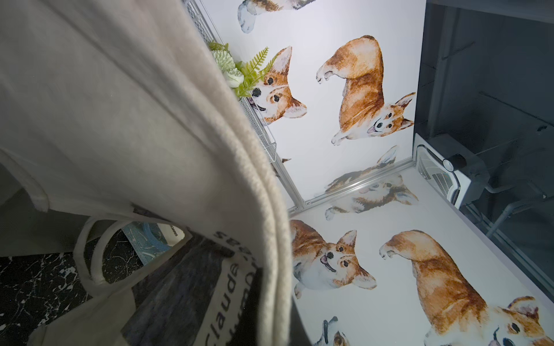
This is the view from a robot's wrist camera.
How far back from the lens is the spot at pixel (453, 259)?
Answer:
About 24.8 inches from the camera.
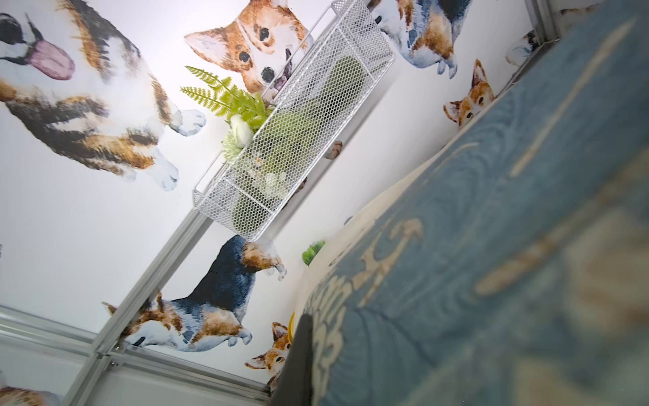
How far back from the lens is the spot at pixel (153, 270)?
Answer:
About 17.5 inches from the camera.
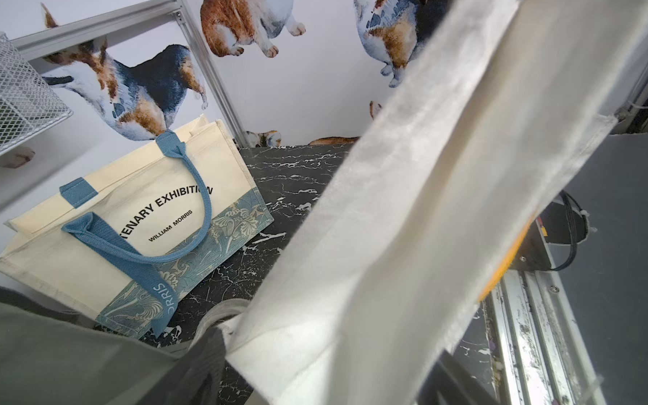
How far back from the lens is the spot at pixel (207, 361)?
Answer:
About 3.0 inches from the camera.
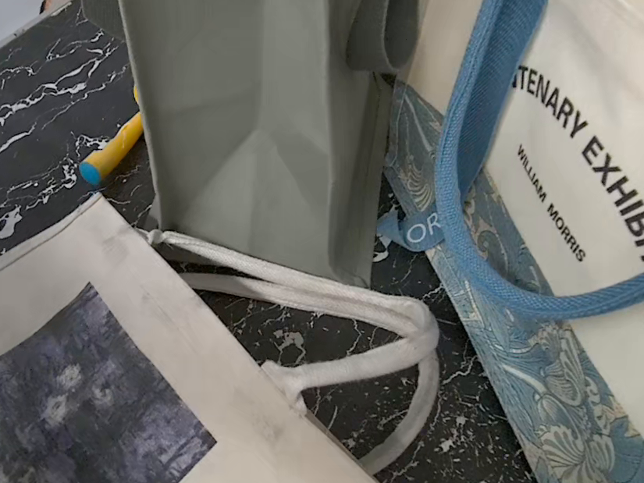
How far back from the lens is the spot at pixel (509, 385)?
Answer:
About 15.9 inches from the camera.
